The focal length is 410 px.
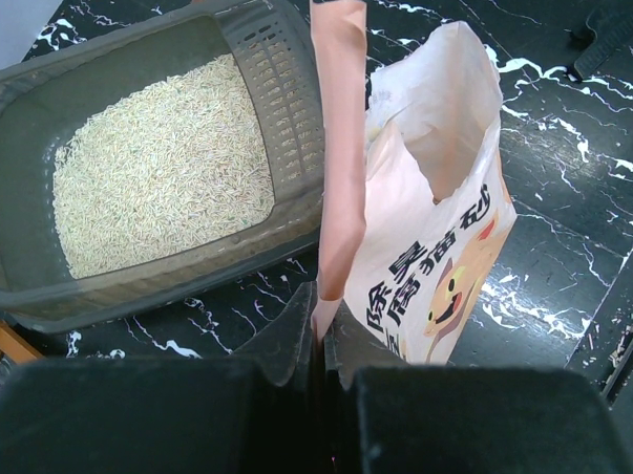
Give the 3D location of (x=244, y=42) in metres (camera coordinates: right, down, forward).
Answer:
(-0.065, -0.176, 0.371)

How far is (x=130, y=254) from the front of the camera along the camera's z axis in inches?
16.81

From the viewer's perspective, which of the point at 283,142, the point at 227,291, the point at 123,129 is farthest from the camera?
the point at 123,129

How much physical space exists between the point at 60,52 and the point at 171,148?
0.125 m

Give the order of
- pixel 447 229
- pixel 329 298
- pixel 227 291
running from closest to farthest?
1. pixel 329 298
2. pixel 447 229
3. pixel 227 291

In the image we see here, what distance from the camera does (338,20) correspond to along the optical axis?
81mm

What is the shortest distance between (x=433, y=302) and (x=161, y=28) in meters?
0.345

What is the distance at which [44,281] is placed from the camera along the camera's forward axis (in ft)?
1.375

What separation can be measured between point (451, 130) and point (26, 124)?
1.445 ft

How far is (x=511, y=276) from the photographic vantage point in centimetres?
37.1

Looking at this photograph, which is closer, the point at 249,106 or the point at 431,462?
the point at 431,462

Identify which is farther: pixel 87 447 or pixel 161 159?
pixel 161 159

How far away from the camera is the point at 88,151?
0.461 meters

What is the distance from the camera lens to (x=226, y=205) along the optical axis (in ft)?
1.350

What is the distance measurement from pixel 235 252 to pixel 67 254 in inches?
9.35

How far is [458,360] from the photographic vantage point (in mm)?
368

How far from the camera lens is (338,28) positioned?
82mm

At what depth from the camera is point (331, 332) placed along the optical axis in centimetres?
9.7

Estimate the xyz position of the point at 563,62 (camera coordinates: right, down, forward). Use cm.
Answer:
(24.2, -17.2, 39.4)

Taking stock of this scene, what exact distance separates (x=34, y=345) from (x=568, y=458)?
540 mm

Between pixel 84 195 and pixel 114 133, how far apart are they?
3.00 inches

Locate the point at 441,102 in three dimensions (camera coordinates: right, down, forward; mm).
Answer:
(60, -65, 196)

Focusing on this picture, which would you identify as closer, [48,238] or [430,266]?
[430,266]
